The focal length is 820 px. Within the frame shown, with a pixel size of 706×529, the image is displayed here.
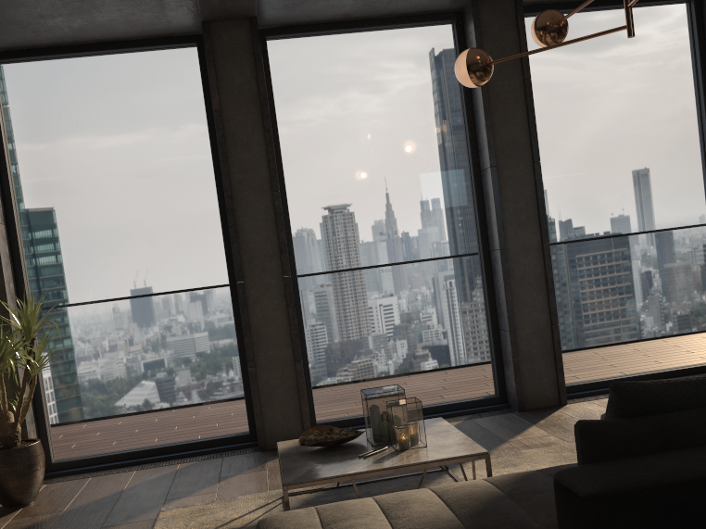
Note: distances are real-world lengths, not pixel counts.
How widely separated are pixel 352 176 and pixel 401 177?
371 mm

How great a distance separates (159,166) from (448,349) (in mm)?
2531

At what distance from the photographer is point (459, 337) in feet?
20.4

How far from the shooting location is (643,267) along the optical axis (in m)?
6.41

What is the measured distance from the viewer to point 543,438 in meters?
5.04

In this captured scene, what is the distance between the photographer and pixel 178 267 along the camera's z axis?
598cm

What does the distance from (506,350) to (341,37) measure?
103 inches

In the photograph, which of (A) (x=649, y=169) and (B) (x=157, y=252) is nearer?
(B) (x=157, y=252)

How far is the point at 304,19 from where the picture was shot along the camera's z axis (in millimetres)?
5983

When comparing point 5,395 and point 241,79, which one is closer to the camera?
point 5,395

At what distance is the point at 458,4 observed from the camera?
6.07m

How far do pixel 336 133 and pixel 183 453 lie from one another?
2.59m

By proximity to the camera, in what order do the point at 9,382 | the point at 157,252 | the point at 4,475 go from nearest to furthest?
1. the point at 4,475
2. the point at 9,382
3. the point at 157,252

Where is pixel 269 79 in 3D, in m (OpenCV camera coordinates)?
(-0.61, -1.34, 6.04)

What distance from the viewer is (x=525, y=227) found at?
6022mm

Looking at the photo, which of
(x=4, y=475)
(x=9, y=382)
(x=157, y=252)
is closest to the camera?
(x=4, y=475)

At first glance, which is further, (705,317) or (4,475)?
(705,317)

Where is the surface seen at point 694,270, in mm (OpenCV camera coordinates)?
(2706, 53, 6460)

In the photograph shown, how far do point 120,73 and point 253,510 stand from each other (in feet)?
11.1

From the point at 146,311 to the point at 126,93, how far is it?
5.15 ft

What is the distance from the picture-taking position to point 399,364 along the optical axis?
616 centimetres

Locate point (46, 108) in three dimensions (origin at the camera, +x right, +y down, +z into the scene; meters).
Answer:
(-2.16, -1.09, 5.89)

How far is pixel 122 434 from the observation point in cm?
590
